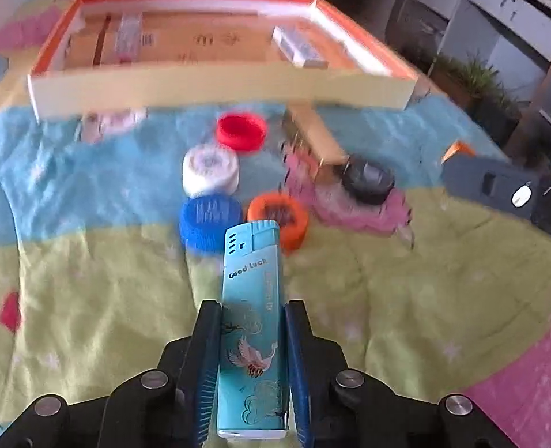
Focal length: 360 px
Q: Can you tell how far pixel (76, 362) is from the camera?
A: 11.4 centimetres
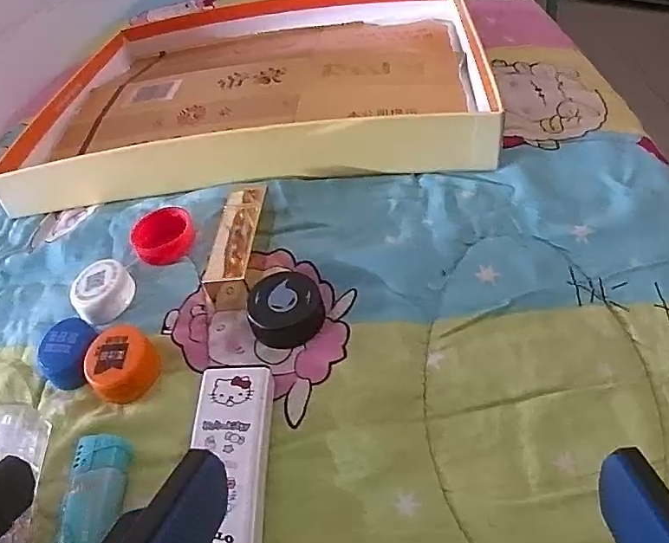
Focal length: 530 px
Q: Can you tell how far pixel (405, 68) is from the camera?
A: 33.6 centimetres
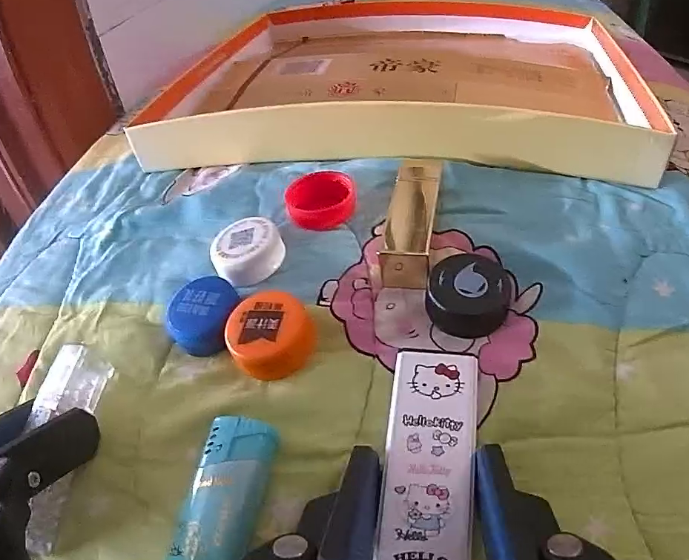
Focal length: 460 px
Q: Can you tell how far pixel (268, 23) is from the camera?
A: 38.9 centimetres
